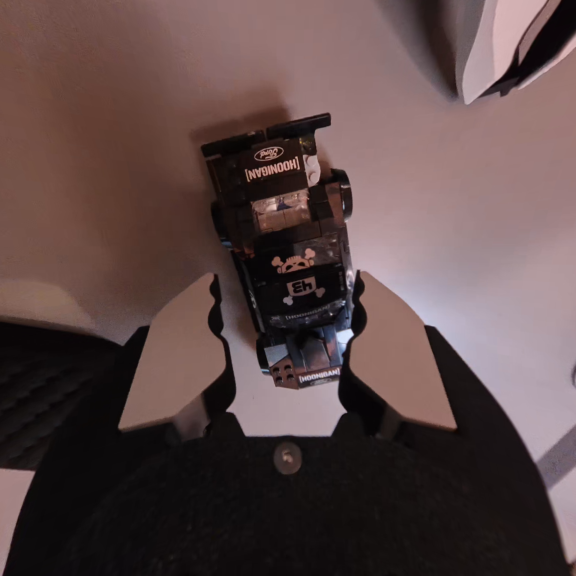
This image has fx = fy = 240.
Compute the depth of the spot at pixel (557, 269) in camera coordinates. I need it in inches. 7.1
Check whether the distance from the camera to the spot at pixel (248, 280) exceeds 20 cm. No.
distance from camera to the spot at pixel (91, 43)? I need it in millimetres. 125
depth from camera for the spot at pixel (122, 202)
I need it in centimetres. 15.1
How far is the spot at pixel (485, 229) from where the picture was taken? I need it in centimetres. 16.9
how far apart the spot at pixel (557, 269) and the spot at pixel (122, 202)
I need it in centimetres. 31.0
